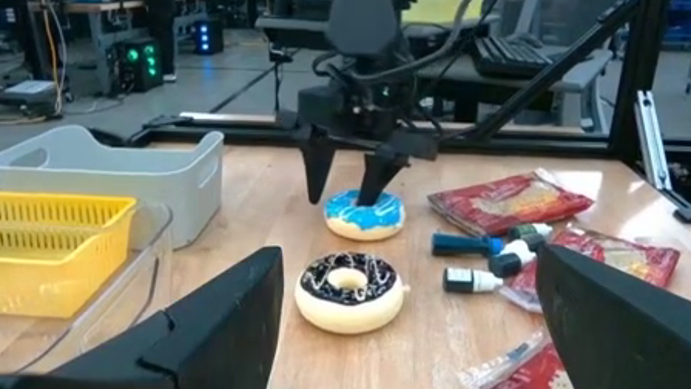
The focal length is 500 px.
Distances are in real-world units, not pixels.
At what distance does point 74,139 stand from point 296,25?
0.72 m

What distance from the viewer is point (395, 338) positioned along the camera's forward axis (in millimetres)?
372

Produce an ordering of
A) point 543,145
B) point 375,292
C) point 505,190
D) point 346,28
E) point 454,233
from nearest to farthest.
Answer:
point 375,292
point 346,28
point 454,233
point 505,190
point 543,145

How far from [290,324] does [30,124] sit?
3.94m

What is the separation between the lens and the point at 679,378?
0.07m

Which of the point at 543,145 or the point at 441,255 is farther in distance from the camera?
the point at 543,145

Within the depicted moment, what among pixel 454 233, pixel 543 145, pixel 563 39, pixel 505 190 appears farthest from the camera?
pixel 563 39

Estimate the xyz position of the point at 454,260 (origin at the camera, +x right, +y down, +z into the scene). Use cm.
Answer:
(10.2, 6.1, 46.9)

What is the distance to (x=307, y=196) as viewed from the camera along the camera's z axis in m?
0.60

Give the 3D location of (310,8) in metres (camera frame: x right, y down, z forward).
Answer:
(-0.083, -0.447, 1.186)

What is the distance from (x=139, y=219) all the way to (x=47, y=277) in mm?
119

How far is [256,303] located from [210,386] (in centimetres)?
1.9

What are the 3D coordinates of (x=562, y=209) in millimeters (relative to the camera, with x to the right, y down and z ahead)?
(234, 16, 532)

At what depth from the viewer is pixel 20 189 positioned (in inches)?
18.30

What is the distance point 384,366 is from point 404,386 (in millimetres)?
22

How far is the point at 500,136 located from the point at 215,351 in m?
0.75

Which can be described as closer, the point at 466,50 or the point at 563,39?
the point at 466,50

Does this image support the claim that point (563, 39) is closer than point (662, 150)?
No

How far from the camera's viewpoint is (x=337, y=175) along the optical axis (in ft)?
2.19

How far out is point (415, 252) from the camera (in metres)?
0.49

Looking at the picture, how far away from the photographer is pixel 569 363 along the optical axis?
0.304ft

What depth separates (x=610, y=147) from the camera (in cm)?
73.4

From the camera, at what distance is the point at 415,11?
3.931ft
